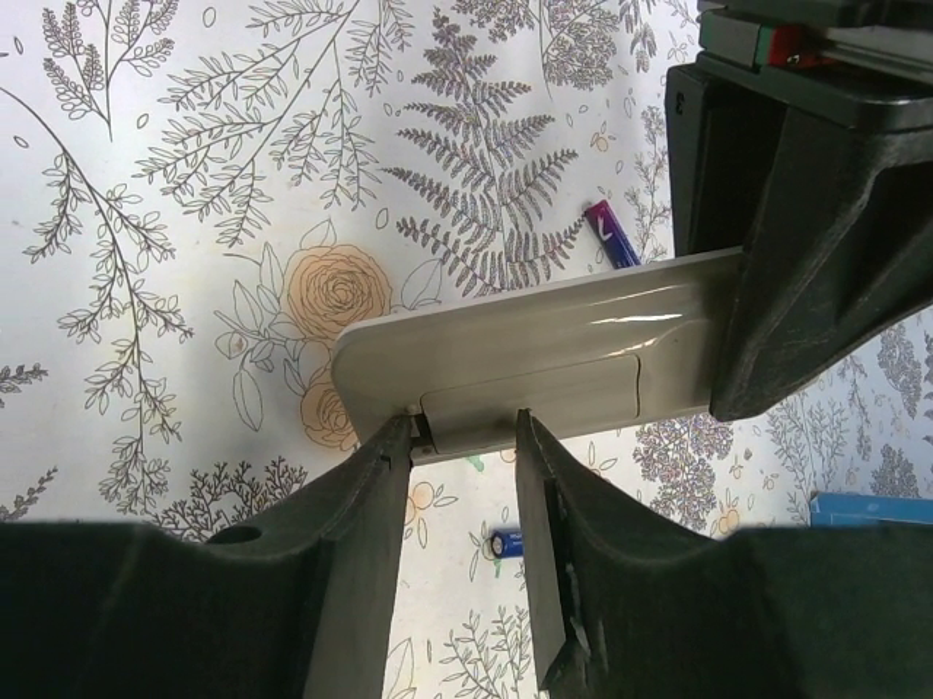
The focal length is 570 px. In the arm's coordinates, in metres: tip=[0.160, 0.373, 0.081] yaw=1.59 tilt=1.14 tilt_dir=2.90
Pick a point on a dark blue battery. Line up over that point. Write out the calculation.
Dark blue battery: at (503, 539)
Spot straight below the gripper: (455, 430)
Error right in the picture ≈ 0.051 m
Error up in the picture ≈ -0.037 m
Picture right, in the arm's axes = (cos(yaw), sin(yaw)) = (cos(1.59), sin(1.59)) = (-0.019, 1.000)
Picture up, in the arm's axes = (-sin(yaw), cos(yaw)) = (-1.000, -0.019)
Move = error right × picture right + error up × picture up = 0.051 × (-0.019, 1.000) + (-0.037) × (-1.000, -0.019) = (0.036, 0.052) m
New position = tip + move = (0.160, 0.373) + (0.036, 0.052) = (0.196, 0.425) m
Length of the move = √(0.036² + 0.052²) = 0.063 m
Lined up to begin with (within 0.02 m)? 0.063 ≥ 0.02, so no
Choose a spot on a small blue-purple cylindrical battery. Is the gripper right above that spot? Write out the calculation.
Small blue-purple cylindrical battery: at (601, 217)
Spot straight below the gripper: (455, 430)
Error right in the picture ≈ 0.104 m
Error up in the picture ≈ 0.104 m
Picture right, in the arm's axes = (cos(yaw), sin(yaw)) = (cos(1.59), sin(1.59)) = (-0.019, 1.000)
Picture up, in the arm's axes = (-sin(yaw), cos(yaw)) = (-1.000, -0.019)
Move = error right × picture right + error up × picture up = 0.104 × (-0.019, 1.000) + 0.104 × (-1.000, -0.019) = (-0.106, 0.102) m
New position = tip + move = (0.160, 0.373) + (-0.106, 0.102) = (0.054, 0.475) m
Length of the move = √((-0.106)² + 0.102²) = 0.147 m
Lined up (within 0.02 m)? 0.147 ≥ 0.02, so no
